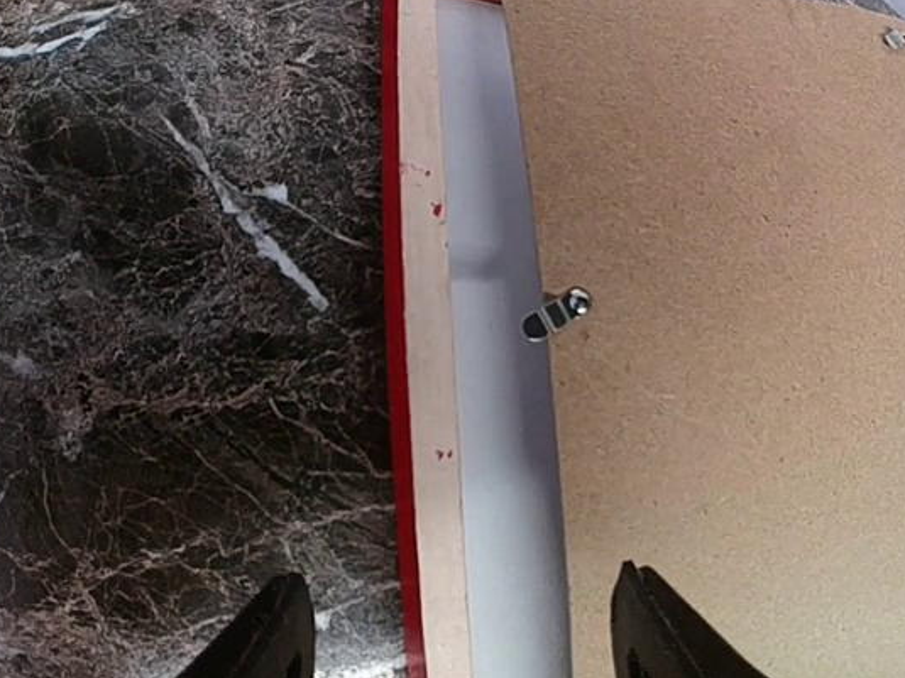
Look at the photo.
Measured along the approach axis, the fingertips are short of the small metal clip at pixel (x=572, y=305) by 8.6 centimeters.
The side of the gripper that the small metal clip at pixel (x=572, y=305) is on is the right.
To point straight at the small metal clip at pixel (x=572, y=305), the robot's hand shifts in its camera picture up.
